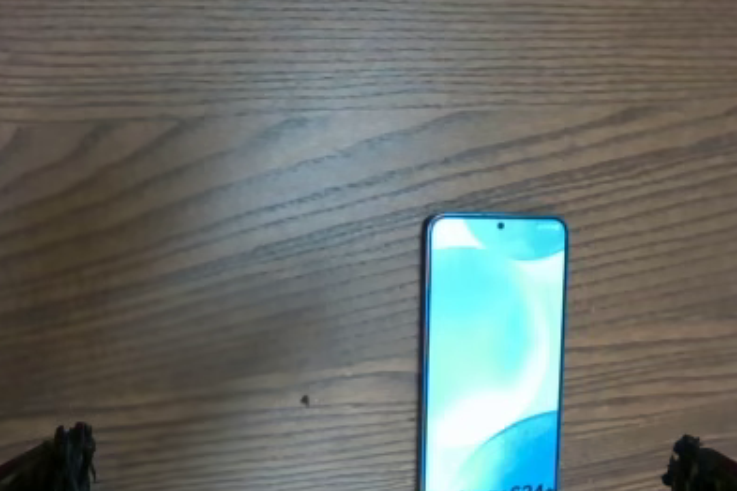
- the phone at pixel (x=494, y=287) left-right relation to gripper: right
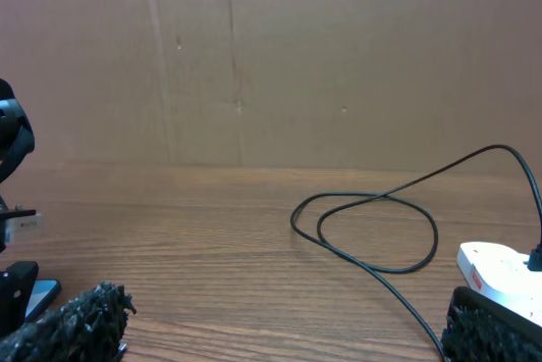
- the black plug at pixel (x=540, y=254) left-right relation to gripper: right
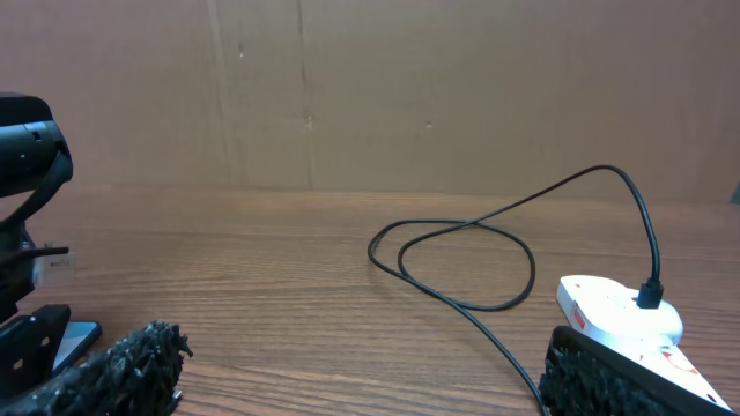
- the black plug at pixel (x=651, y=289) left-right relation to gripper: right
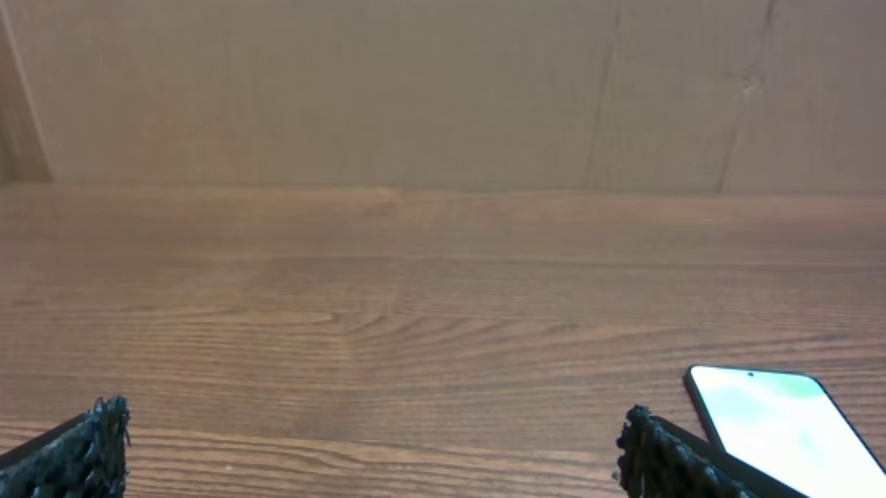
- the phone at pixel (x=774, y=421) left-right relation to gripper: right
